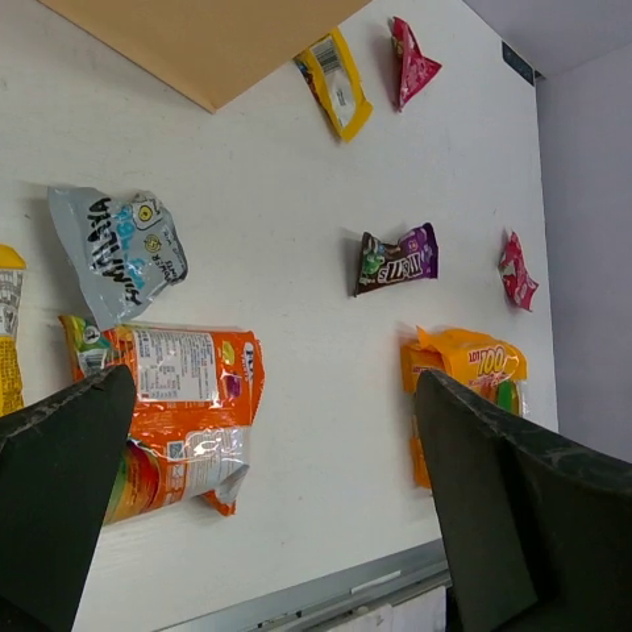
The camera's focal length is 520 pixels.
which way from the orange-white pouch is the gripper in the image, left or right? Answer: right
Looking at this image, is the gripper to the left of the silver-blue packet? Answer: nope
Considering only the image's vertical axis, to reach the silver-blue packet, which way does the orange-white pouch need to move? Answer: up
